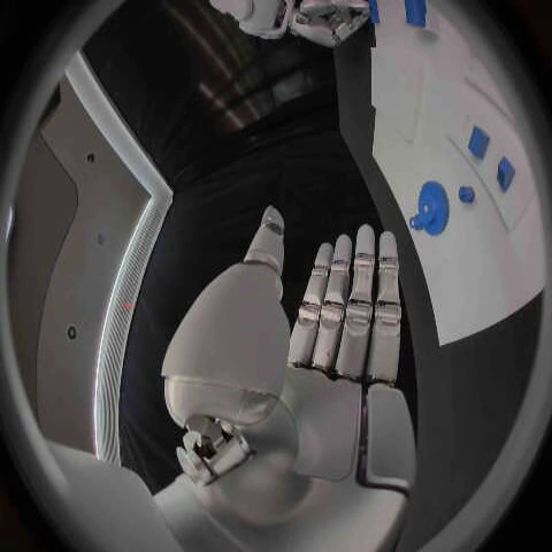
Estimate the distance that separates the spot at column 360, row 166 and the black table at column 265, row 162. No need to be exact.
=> 860 millimetres.
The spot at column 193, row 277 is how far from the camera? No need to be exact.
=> 1046 millimetres.
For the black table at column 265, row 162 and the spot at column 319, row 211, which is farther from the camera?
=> The black table at column 265, row 162.
